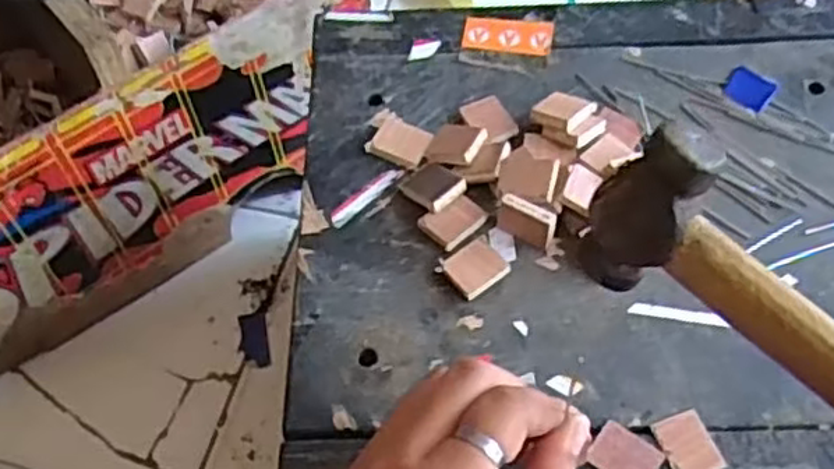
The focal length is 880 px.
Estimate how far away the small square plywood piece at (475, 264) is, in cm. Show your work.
Endpoints: (453, 285), (497, 252)
Actual size ~ 2.3 cm
Size in pixels = sqrt((497 - 453)**2 + (285 - 252)**2) = 55 px
Depth = focal length * actual size / size in pixels = 880 * 2.3 / 55 = 36.8 cm
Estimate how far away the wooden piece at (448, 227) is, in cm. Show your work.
Endpoints: (431, 239), (475, 203)
Actual size ~ 2.5 cm
Size in pixels = sqrt((475 - 431)**2 + (239 - 203)**2) = 57 px
Depth = focal length * actual size / size in pixels = 880 * 2.5 / 57 = 38.6 cm
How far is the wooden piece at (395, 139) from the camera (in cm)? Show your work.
Endpoints: (375, 131), (424, 154)
Actual size ~ 2.5 cm
Size in pixels = sqrt((424 - 375)**2 + (154 - 131)**2) = 54 px
Depth = focal length * actual size / size in pixels = 880 * 2.5 / 54 = 40.7 cm
